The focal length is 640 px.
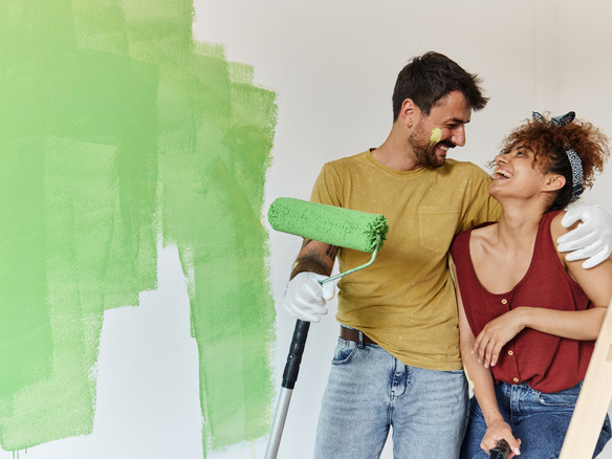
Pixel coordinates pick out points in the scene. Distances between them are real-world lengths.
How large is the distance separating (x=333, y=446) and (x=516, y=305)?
0.50m

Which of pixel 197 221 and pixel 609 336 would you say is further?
pixel 197 221

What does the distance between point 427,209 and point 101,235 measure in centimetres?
80

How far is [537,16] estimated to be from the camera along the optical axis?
2.35m

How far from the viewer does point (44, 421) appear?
154cm

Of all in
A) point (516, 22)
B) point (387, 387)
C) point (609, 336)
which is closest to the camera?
point (609, 336)

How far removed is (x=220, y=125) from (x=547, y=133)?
862 millimetres

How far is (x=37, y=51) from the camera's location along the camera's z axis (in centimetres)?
153

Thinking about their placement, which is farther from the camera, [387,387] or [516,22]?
[516,22]

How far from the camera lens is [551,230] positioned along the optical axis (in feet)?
4.33

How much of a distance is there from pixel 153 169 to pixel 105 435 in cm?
69

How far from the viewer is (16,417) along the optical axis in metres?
1.51

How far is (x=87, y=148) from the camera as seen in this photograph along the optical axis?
5.23 ft

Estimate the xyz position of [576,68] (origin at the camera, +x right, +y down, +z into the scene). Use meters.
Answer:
(0.96, -0.57, 2.25)

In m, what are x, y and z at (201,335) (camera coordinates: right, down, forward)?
(-0.28, 0.29, 1.76)

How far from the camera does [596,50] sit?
7.09 feet

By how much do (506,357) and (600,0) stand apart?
1451 millimetres

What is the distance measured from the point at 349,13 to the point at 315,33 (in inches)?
6.0

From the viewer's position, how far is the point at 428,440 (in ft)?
4.48

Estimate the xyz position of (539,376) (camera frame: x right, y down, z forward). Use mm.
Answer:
(469, 296, 1281)

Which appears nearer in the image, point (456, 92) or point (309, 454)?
point (456, 92)

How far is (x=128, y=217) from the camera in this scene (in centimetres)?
165

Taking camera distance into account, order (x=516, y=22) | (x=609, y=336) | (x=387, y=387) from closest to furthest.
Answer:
(x=609, y=336)
(x=387, y=387)
(x=516, y=22)
